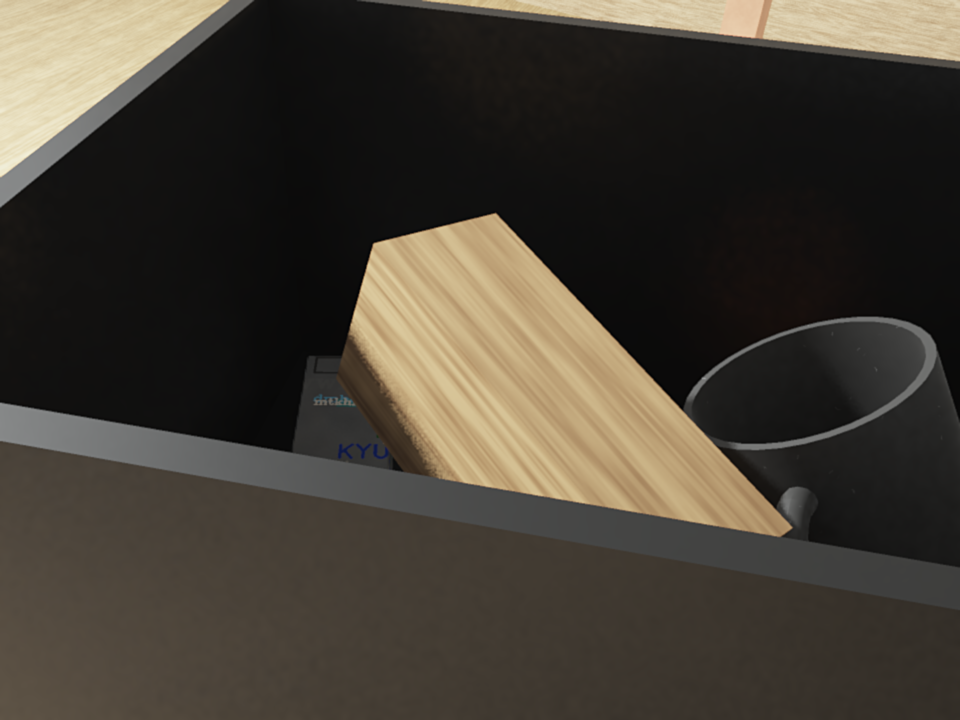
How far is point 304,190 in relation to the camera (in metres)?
0.469

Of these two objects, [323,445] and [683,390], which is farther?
[683,390]

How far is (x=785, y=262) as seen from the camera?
445 millimetres

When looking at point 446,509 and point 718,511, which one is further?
point 718,511

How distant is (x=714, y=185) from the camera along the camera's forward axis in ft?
1.395

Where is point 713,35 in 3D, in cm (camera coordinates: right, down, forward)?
(10.4, -14.5, 38.8)

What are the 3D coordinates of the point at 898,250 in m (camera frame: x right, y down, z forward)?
(0.207, -0.054, 0.429)

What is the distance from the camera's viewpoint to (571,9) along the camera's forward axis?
3847 millimetres

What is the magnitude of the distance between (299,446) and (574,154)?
0.197 m

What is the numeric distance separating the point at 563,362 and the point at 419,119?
215 mm

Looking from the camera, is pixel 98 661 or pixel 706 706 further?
pixel 98 661

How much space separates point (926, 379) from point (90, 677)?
25.3cm

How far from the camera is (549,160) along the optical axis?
1.420ft

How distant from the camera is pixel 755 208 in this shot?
0.429m

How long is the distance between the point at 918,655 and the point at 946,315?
32.9cm

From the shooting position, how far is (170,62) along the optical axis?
33.3cm

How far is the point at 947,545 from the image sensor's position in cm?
27.0

